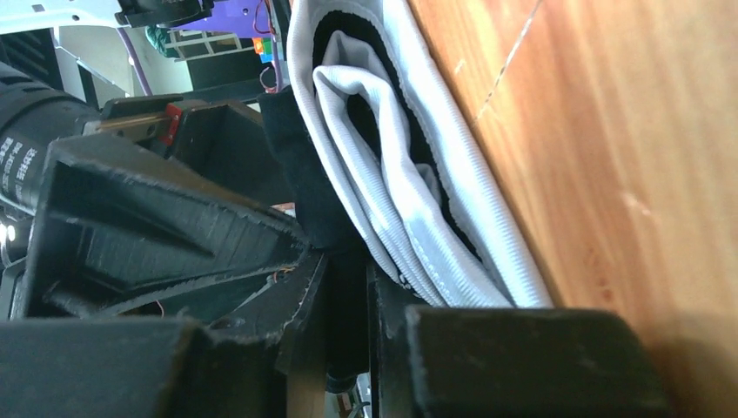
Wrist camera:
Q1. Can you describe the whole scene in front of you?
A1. Black gripper parts fill the left and bottom of the view, close to a bunched-up piece of black fabric with a ribbed whitish-grey band. A light brown wooden surface with a few scratches takes up the right side. Behind the gripper, a room can be seen with some cables, something purple and a dark cylinder with white writing.

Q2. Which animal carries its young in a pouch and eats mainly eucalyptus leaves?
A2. The koala carries its young in a pouch and eats mainly eucalyptus leaves.

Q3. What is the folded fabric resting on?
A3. The folded fabric is resting on a wooden surface.

Q4. depth of the surface at (107, 215)
A4. 12.2 cm

Q5. How much farther from the camera is the ribbed white-grey waistband seen at (409, 200) than the surface at (603, 69)?
A5. 4.4 cm

Q6. Estimate the distance that separates the surface at (331, 171) and the ribbed white-grey waistband seen at (409, 200).
A6. 2.8 cm

Q7. Am I right that the surface at (220, 217) is closer to the camera than the surface at (376, 284), or not?
A7. nope

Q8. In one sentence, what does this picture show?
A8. It shows a close view of black gripper parts next to a folded piece of black and whitish-grey fabric on a wooden surface.

